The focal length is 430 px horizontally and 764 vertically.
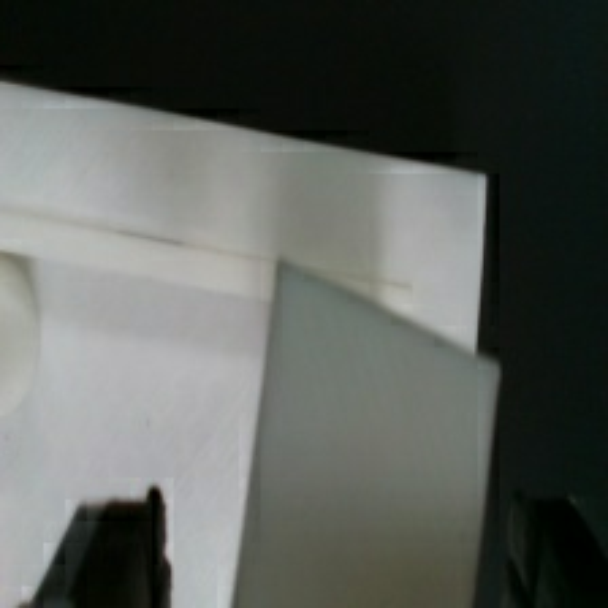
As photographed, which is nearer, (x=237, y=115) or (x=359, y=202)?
(x=359, y=202)

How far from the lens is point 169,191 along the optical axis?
123mm

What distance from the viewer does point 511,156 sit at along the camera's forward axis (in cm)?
15.2

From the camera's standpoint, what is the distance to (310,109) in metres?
0.149

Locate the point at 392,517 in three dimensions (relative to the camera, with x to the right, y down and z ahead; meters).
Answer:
(0.018, 0.027, 0.095)

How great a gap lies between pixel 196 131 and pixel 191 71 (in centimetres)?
3.2

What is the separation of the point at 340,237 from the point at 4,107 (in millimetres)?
98

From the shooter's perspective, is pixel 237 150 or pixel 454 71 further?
pixel 454 71

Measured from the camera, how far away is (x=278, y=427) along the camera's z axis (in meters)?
0.096

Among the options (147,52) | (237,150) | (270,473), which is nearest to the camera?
(270,473)

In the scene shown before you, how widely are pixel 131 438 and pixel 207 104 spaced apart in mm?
72

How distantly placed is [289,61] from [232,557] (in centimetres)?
10.2

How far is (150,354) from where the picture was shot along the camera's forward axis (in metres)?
0.151

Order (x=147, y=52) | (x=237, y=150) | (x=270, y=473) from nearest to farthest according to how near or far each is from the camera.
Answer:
(x=270, y=473), (x=237, y=150), (x=147, y=52)

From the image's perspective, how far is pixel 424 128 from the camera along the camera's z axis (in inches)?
5.93

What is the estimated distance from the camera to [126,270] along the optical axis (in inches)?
4.90

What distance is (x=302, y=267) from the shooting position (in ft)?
0.410

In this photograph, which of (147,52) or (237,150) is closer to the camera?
(237,150)

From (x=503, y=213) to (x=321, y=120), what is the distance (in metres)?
0.067

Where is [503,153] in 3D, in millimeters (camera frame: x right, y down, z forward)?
(69, -29, 152)

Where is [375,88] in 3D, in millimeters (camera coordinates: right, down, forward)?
(24, -41, 150)

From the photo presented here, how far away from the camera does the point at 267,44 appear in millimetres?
148

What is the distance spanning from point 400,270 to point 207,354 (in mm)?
70
